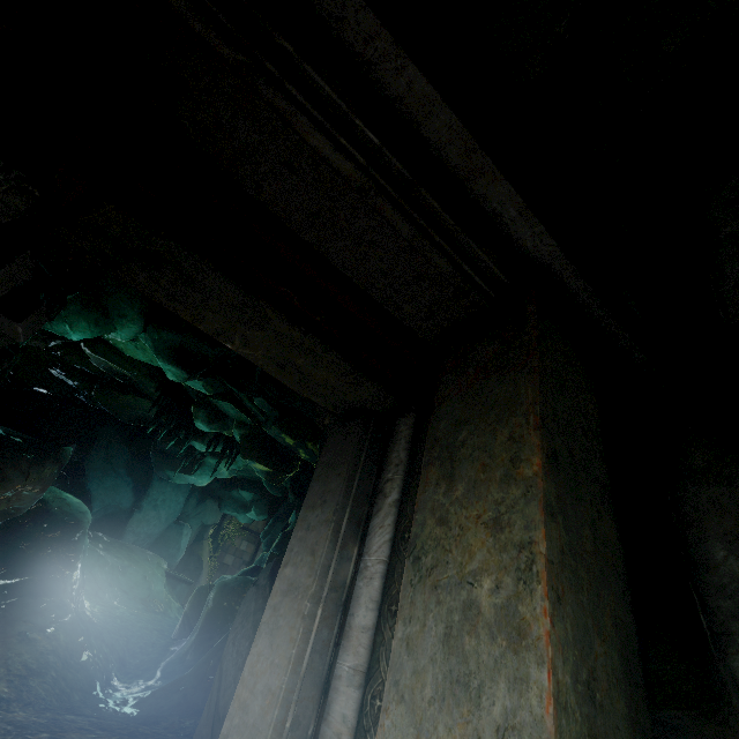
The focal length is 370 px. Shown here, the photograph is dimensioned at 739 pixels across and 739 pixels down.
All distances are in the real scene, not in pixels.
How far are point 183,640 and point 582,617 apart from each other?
16.1 metres

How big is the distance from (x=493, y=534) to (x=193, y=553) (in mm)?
33369

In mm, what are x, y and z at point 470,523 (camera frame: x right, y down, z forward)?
(381, 581, 1392)

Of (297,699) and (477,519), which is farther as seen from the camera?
(297,699)

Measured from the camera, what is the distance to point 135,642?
11969 millimetres

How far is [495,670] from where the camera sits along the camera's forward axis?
1054mm

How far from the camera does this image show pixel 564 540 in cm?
123

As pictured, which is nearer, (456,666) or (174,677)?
(456,666)

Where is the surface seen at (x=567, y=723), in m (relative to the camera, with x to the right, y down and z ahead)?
(0.50, 0.90, 0.93)

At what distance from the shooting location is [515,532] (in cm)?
124

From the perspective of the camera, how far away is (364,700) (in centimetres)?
164

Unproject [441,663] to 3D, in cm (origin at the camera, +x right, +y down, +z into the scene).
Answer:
(23, 94, 118)

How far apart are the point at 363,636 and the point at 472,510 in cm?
93

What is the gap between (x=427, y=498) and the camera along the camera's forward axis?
164cm

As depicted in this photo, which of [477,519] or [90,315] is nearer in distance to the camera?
[477,519]

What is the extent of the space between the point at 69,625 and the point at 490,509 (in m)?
12.5

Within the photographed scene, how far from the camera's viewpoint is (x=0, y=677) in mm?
6758

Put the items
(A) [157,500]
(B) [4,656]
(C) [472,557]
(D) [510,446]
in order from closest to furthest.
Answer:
(C) [472,557]
(D) [510,446]
(B) [4,656]
(A) [157,500]

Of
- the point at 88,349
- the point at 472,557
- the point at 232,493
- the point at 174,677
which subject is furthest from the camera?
the point at 232,493

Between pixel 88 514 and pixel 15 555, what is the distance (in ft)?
7.74

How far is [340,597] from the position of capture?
6.82ft

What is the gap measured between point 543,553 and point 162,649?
51.0 ft

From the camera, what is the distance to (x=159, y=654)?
11586mm
